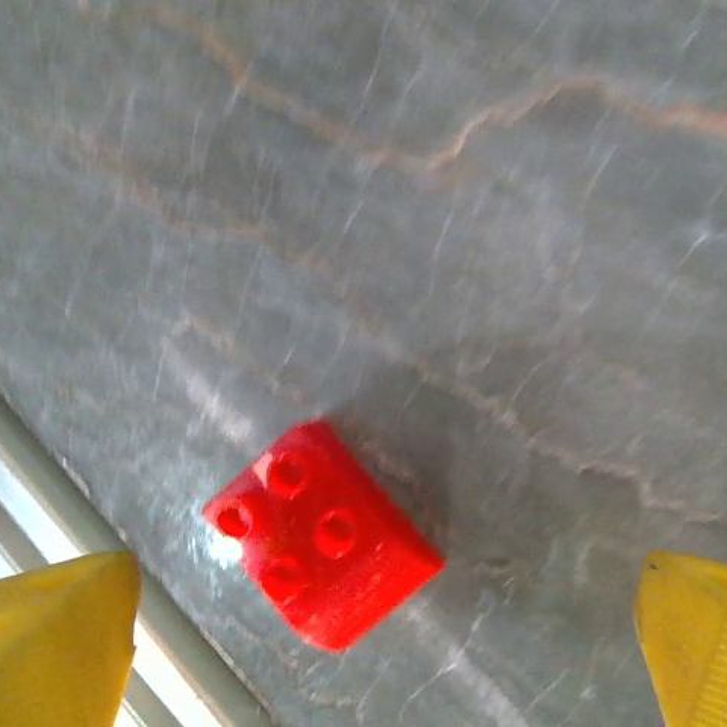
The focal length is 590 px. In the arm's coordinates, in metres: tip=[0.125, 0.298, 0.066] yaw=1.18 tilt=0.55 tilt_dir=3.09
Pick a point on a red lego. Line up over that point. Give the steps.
Red lego: pixel (323, 535)
Going straight down, the gripper lands at: (431, 516)
Error right in the picture ≈ -0.020 m
Error up in the picture ≈ -0.001 m
Picture right, in the arm's axes = (cos(yaw), sin(yaw)) = (cos(1.18), sin(1.18)) = (0.381, 0.925)
Picture up, in the arm's axes = (-sin(yaw), cos(yaw)) = (-0.925, 0.381)
Move = error right × picture right + error up × picture up = -0.020 × (0.381, 0.925) + (-0.001) × (-0.925, 0.381) = (-0.007, -0.019) m
Goal = tip + move = (0.125, 0.298) + (-0.007, -0.019) = (0.118, 0.279) m
Length of the move = √((-0.007)² + (-0.019)²) = 0.02025 m
Lined up to begin with (within 0.02 m)? 0.02025 ≥ 0.02, so no
